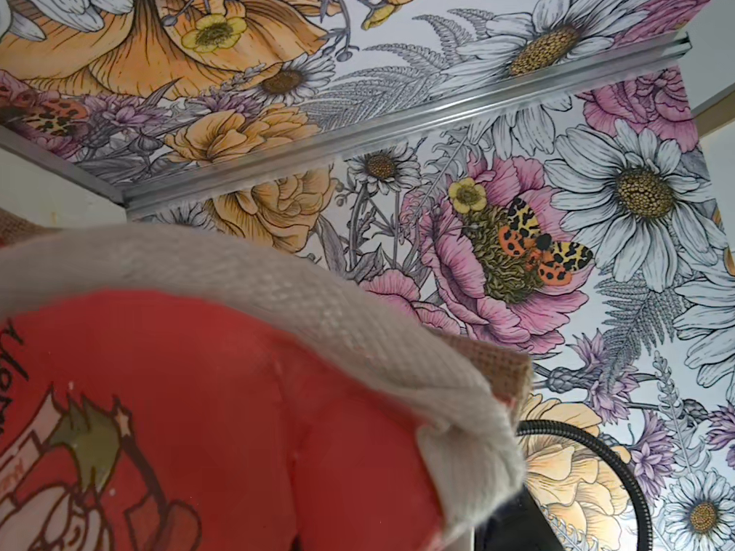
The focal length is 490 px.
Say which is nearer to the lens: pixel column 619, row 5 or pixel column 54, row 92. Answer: Pixel column 54, row 92.
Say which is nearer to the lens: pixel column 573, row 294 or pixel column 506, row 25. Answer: Pixel column 506, row 25.
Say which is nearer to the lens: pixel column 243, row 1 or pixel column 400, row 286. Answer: Pixel column 243, row 1.
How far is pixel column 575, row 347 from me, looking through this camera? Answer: Approximately 854 millimeters.
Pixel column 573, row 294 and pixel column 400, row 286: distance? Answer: Approximately 293 millimeters.
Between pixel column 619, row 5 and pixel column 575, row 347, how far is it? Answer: Approximately 482 millimeters.
